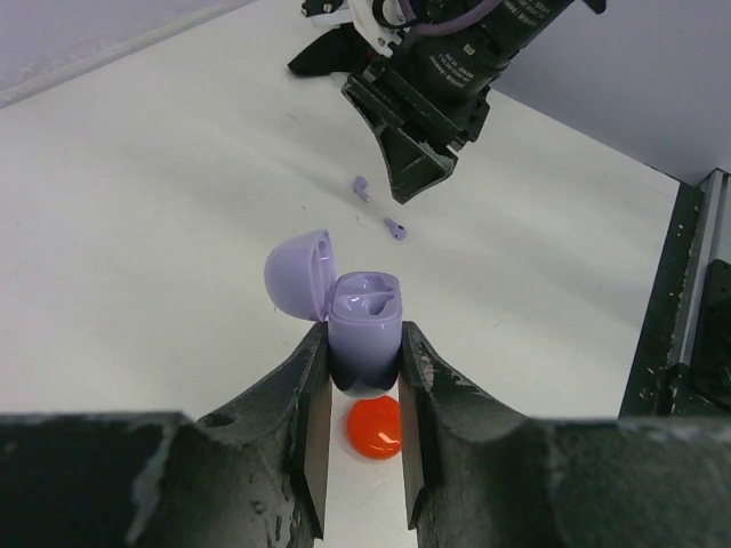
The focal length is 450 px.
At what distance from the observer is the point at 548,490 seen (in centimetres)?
3.4

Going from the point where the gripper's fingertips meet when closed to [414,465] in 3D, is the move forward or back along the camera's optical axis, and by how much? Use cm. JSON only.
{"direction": "back", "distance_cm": 5.0}

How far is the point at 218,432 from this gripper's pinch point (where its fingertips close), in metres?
0.087

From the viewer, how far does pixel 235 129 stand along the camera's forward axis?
0.526 metres

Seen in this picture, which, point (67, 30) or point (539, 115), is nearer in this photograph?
point (67, 30)

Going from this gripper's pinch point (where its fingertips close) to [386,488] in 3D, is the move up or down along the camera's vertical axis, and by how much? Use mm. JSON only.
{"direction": "down", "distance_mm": 139}

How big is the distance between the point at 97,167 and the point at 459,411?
502 millimetres

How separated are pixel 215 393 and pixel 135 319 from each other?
0.317ft

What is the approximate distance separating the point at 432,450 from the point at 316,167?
471 millimetres

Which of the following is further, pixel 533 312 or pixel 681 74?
pixel 681 74

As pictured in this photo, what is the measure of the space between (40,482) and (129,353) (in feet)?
1.199

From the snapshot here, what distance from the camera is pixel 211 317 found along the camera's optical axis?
382 millimetres

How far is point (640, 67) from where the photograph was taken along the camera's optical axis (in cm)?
61.5

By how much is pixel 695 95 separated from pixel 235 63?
2.075 ft

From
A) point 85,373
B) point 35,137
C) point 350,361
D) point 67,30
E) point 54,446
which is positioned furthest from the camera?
point 67,30

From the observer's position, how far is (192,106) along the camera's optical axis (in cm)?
53.7

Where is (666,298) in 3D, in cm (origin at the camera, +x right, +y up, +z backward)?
(32.7, -2.8, -49.1)

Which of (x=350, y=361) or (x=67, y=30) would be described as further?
(x=67, y=30)

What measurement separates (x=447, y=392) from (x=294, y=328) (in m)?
0.314

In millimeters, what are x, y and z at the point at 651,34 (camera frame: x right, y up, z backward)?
(370, 316, -585)

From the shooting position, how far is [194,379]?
1.145 ft

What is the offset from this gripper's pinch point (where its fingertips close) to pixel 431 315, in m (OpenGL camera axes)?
(0.058, -0.021, -0.272)

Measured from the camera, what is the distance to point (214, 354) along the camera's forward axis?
36.3 cm

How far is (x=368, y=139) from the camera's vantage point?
0.556 m

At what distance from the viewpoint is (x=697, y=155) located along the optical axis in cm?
65.4

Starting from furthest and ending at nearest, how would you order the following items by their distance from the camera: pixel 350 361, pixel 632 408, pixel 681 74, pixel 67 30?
pixel 681 74 → pixel 67 30 → pixel 632 408 → pixel 350 361

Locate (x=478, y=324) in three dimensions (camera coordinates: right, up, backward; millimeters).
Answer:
(100, -49, -424)
